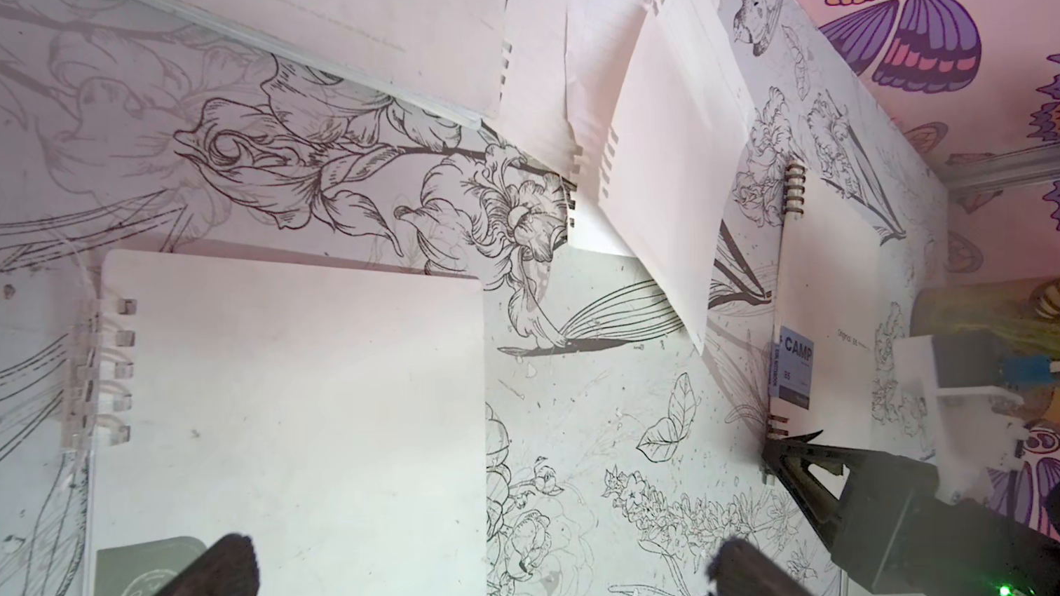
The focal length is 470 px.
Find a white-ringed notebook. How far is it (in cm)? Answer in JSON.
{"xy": [288, 439], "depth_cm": 18.1}
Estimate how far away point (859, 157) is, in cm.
50.7
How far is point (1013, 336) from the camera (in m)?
0.502
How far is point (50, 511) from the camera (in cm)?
14.5
